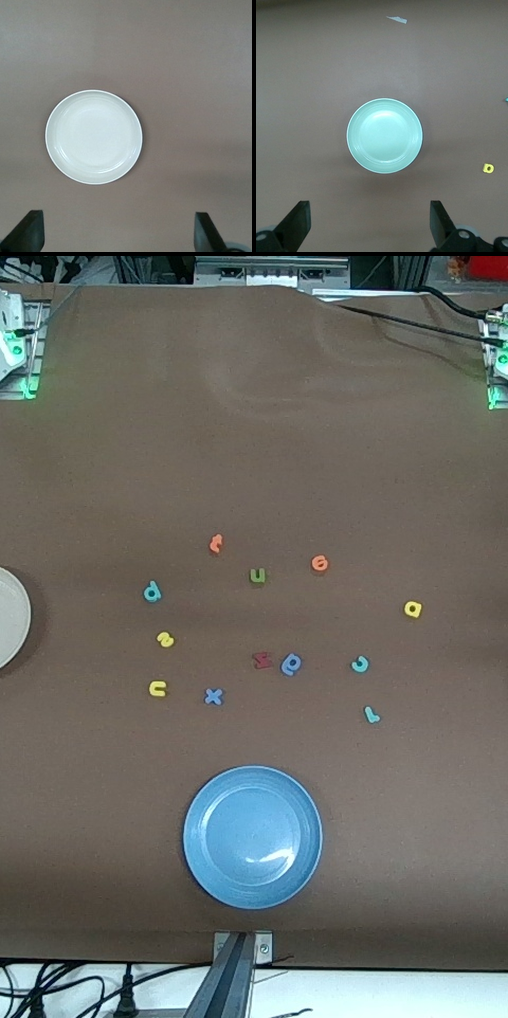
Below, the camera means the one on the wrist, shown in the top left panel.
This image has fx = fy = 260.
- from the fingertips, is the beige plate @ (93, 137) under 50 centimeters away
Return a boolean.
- true
